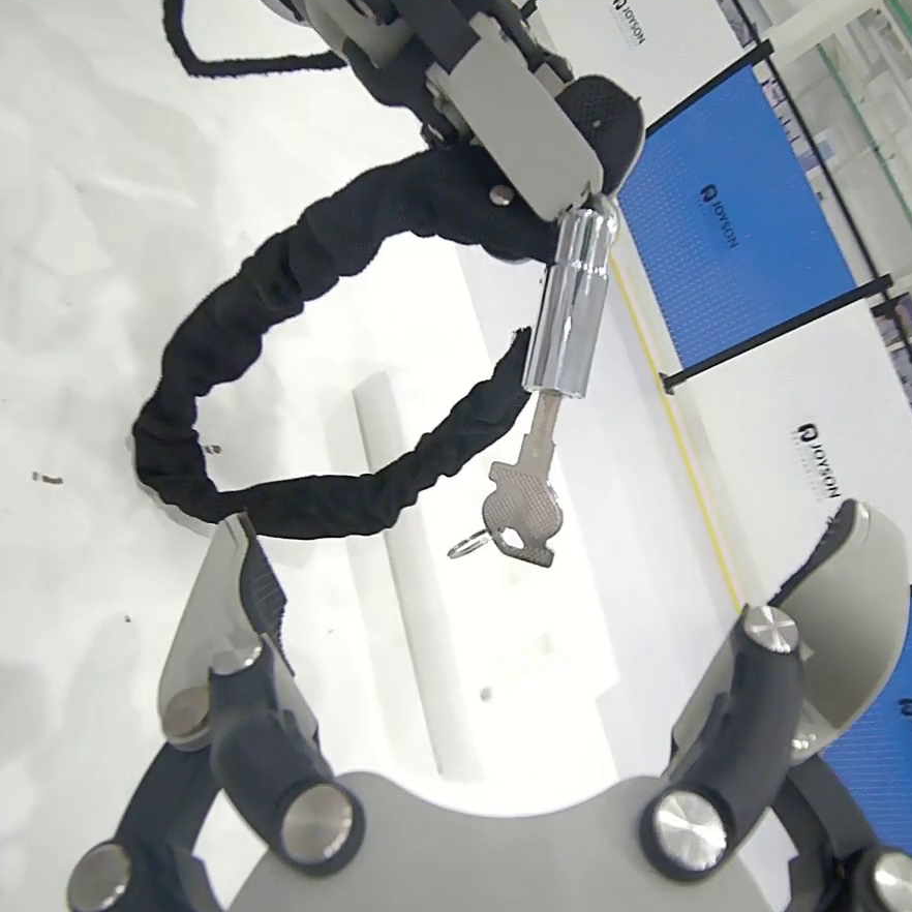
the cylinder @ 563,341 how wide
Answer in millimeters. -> Approximately 18 mm
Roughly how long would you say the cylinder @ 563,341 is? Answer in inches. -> Approximately 2.2 in
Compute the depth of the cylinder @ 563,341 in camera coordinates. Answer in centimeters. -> Approximately 13.9 cm
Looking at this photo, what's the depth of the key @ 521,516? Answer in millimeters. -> Approximately 156 mm
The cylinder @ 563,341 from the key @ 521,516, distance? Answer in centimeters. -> Approximately 5.4 cm
